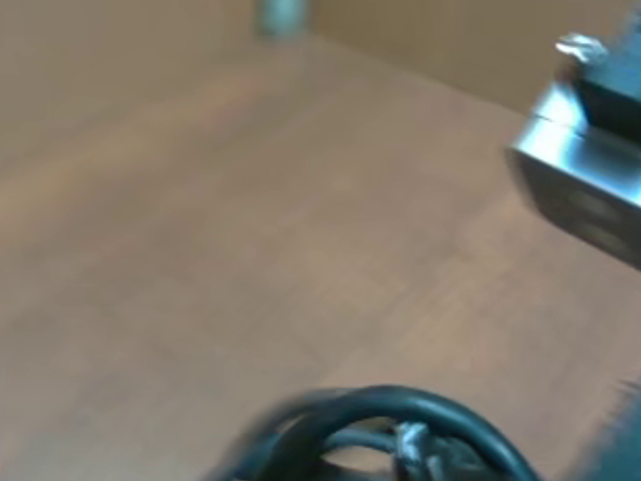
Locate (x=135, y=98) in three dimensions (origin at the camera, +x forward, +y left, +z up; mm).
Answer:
(723, 205, 158)

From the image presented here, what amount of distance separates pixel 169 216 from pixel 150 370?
169mm

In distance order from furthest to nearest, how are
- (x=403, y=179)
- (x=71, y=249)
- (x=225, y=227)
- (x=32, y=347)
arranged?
(x=403, y=179) → (x=225, y=227) → (x=71, y=249) → (x=32, y=347)

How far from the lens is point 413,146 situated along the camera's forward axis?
72.6 centimetres

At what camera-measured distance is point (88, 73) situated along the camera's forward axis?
0.648 m

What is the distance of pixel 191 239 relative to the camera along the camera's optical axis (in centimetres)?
58.1

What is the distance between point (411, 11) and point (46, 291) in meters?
0.542

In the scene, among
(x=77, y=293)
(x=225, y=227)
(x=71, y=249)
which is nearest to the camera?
(x=77, y=293)

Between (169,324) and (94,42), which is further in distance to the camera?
(94,42)

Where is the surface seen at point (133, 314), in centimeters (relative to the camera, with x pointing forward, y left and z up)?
(51.1, 14.5, -5.7)

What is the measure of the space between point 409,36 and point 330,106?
149mm

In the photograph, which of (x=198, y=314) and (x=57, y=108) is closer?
(x=198, y=314)

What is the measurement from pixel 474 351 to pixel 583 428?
0.279ft

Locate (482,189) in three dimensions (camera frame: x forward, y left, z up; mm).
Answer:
(683, -151, 50)

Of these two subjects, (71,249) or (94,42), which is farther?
(94,42)

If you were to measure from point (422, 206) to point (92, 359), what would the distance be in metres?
0.335

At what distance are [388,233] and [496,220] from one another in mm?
104

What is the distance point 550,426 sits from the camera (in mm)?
491

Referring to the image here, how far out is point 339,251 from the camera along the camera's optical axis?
0.592 meters

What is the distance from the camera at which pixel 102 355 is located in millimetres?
477

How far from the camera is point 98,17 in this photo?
24.61 inches

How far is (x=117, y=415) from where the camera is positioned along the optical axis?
0.444 metres

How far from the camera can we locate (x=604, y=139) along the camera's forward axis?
5.87 inches
